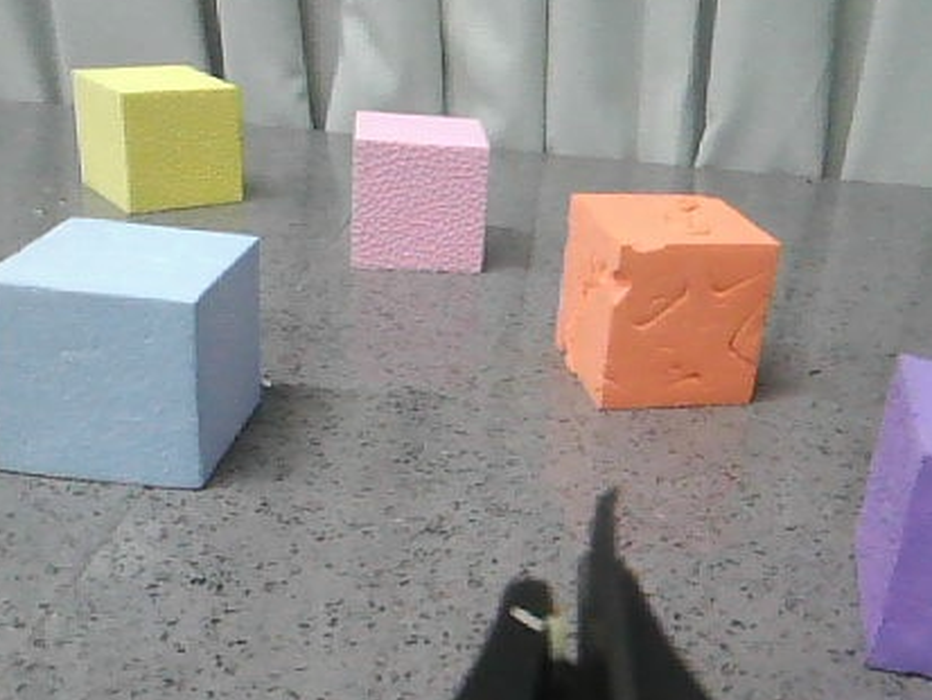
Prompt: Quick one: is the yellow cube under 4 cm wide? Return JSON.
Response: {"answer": false}

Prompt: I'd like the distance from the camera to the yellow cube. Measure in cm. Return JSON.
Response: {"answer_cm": 54.5}

